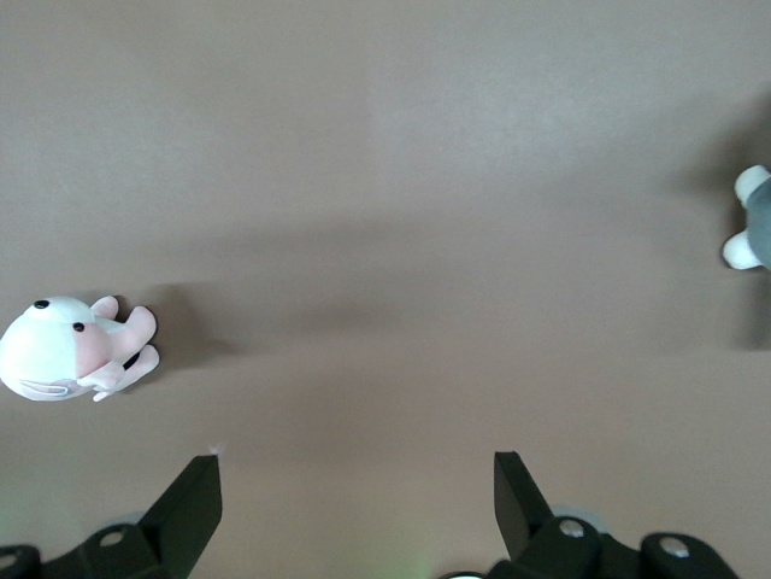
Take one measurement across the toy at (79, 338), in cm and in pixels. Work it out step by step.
True size: about 10.2 cm
Opposite edges: (79, 302), (79, 395)
Size in pixels = 395 - 302 = 93 px
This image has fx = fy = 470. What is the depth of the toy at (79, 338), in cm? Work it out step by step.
Distance = focal length * true size / size in pixels = 470 * 10.2 / 93 = 51.5 cm
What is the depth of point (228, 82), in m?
0.54
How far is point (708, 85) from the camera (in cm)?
48.4
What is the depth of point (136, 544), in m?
0.10
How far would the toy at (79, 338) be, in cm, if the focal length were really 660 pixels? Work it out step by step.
Distance = focal length * true size / size in pixels = 660 * 10.2 / 93 = 72.4 cm
